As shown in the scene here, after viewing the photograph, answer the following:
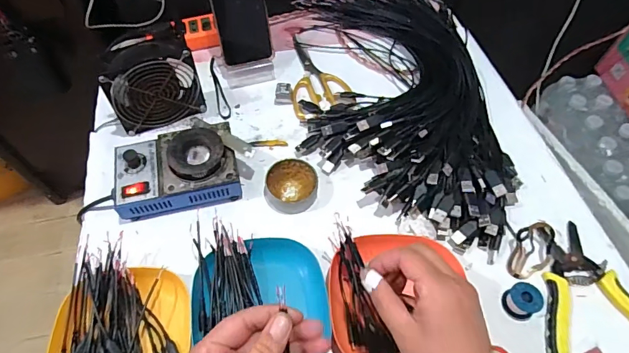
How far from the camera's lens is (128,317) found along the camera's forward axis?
0.415m

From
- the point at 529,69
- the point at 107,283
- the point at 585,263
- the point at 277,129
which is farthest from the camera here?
the point at 529,69

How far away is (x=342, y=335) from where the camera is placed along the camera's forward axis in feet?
1.401

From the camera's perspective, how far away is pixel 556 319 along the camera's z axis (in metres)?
0.450

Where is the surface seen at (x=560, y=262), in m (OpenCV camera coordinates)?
(0.262, 0.091, 0.483)

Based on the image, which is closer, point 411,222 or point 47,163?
point 411,222

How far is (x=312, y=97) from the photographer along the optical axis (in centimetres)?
59.7

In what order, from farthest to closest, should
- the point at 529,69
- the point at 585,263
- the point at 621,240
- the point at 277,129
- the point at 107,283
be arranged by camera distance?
the point at 529,69 → the point at 621,240 → the point at 277,129 → the point at 585,263 → the point at 107,283

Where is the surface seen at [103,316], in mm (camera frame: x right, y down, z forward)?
(-219, 144, 414)

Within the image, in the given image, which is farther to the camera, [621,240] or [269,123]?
[621,240]

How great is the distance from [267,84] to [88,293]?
1.222ft

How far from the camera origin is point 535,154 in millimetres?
563

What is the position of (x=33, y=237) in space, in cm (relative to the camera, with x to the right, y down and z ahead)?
(-72.5, 15.7, 100.5)

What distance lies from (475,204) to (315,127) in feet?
0.698

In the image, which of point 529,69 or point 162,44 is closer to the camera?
point 162,44

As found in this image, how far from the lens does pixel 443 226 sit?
1.593 ft

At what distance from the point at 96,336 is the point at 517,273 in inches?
17.59

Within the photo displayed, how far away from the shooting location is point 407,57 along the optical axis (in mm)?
637

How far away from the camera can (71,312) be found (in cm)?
41.0

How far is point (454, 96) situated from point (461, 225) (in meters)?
0.174

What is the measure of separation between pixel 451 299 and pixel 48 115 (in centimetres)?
79.6

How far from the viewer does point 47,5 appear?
24.07 inches

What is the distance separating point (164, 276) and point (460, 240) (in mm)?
333
